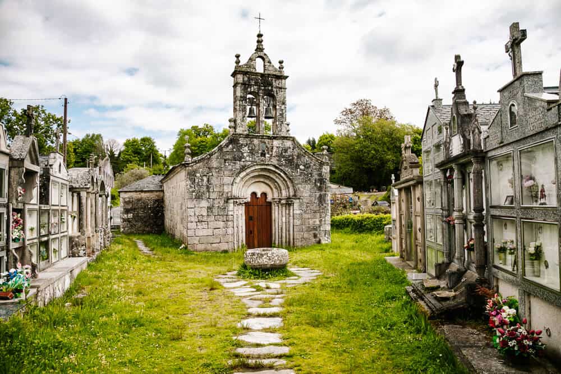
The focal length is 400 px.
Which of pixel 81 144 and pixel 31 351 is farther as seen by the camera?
pixel 81 144

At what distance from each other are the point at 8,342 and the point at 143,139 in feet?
201

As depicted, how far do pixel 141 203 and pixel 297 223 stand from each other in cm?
1102

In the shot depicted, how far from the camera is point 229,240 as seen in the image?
48.8 ft

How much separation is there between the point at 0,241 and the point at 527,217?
7.05 metres

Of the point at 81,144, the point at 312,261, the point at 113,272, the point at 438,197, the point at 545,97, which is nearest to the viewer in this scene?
the point at 545,97

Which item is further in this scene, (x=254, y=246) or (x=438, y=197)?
(x=254, y=246)

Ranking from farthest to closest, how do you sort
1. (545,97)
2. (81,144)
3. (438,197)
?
(81,144) → (438,197) → (545,97)

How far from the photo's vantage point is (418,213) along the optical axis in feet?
30.7

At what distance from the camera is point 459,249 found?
6344 mm

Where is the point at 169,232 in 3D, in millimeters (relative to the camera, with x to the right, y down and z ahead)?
(-5646, 2332, 20297)

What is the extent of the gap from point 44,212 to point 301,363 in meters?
6.15

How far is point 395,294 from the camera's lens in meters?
7.29

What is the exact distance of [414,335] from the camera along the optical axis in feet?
17.0

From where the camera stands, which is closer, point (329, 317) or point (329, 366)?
point (329, 366)

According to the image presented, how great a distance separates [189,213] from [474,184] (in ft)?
35.0

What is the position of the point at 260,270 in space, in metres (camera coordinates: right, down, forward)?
(-0.50, 2.11, 10.09)

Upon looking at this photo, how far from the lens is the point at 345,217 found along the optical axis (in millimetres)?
20891

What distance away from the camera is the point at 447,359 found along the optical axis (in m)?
4.30

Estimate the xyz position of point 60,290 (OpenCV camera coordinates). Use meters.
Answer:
(-4.05, 1.90, 7.36)

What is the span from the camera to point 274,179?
623 inches

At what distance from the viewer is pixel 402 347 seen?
4914 mm

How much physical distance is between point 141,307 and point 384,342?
4.04 m
